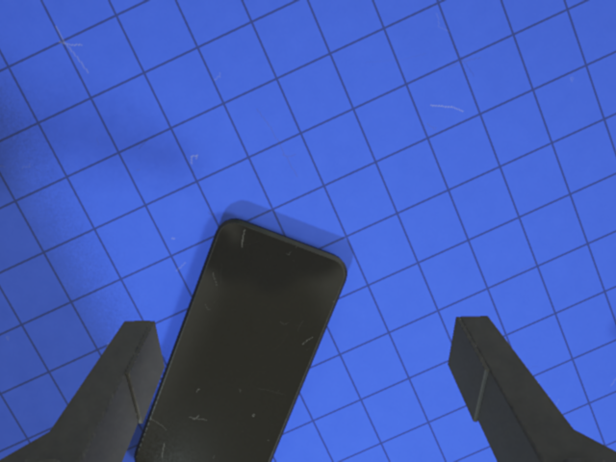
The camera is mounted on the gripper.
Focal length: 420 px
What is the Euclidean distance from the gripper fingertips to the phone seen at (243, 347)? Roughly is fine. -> Distance is 10 cm.
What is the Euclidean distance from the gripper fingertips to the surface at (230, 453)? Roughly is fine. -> Distance is 14 cm.
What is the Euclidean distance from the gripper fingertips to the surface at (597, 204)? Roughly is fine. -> Distance is 19 cm.
